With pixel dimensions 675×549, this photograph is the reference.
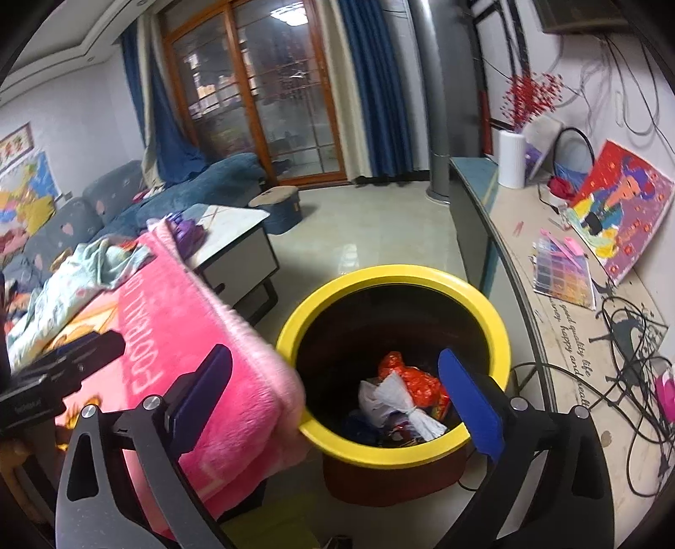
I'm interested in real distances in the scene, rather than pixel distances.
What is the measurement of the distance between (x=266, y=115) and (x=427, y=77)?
1549 millimetres

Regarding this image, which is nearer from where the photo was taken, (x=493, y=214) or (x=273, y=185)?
(x=493, y=214)

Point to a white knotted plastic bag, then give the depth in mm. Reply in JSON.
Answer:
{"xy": [394, 397], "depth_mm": 362}

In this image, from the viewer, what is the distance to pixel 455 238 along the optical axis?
127.6 centimetres

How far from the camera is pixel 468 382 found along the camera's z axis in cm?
8.0

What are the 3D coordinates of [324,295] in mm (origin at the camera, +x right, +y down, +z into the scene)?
(-15, 25, 358)

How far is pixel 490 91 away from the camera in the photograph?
1.099 meters

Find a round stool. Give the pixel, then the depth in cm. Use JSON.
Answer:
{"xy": [278, 207], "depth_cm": 155.1}

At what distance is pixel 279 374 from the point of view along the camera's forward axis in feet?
0.721

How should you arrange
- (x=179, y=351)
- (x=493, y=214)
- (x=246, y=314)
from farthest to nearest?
(x=246, y=314)
(x=493, y=214)
(x=179, y=351)

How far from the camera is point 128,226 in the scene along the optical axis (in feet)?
5.637

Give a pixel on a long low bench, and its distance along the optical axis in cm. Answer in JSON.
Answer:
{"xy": [527, 236], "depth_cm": 48.9}

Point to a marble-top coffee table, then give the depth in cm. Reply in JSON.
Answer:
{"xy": [236, 236], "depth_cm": 81.8}

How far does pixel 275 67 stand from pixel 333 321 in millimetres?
2438

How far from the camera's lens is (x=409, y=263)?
1.188 metres

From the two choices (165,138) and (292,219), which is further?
(165,138)

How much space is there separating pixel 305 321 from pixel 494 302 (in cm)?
51.5

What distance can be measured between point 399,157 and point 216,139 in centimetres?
189.8

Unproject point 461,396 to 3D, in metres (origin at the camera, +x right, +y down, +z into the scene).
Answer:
(0.048, 0.045, 0.083)

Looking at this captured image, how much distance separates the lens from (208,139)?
2.272 m

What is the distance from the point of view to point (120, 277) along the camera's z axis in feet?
1.410

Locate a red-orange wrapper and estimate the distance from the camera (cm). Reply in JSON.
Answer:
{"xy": [407, 373], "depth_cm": 40.0}

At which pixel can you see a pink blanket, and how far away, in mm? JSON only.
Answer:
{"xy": [190, 338], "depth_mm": 271}
